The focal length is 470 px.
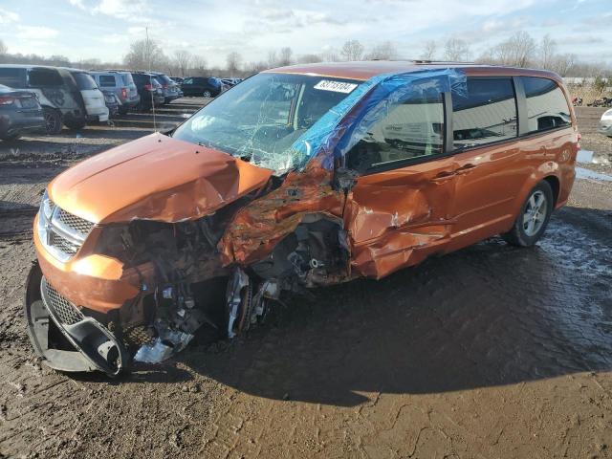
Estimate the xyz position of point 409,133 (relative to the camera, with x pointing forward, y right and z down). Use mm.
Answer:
(3641, 811, -751)

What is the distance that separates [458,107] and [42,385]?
12.0 feet

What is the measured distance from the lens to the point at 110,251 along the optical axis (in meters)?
2.76

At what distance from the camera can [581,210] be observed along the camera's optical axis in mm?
6789

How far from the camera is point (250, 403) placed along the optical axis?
2729 mm

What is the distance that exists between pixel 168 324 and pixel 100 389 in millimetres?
534

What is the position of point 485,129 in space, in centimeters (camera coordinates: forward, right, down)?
(418, 161, -90)

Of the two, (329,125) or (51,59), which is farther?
(51,59)

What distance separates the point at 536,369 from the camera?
10.3ft

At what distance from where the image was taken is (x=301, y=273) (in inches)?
130

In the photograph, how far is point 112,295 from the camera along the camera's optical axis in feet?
8.70

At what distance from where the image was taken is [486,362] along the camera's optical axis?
318 centimetres

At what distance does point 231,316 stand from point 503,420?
5.74 ft

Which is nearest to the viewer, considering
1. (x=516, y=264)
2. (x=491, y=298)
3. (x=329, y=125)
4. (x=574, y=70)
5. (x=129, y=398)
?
(x=129, y=398)

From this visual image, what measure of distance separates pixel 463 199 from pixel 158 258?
8.44ft

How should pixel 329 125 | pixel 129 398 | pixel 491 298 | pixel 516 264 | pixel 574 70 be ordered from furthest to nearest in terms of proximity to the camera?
pixel 574 70 > pixel 516 264 > pixel 491 298 > pixel 329 125 > pixel 129 398

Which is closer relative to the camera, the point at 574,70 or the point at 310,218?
the point at 310,218

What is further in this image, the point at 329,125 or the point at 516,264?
the point at 516,264

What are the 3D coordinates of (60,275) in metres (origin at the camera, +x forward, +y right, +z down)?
(2.82, -1.49, 0.28)

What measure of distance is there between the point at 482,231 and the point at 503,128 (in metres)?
0.99

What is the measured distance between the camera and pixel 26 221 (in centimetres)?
565

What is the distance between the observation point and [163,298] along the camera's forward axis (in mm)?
2834

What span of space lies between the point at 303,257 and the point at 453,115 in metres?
1.78
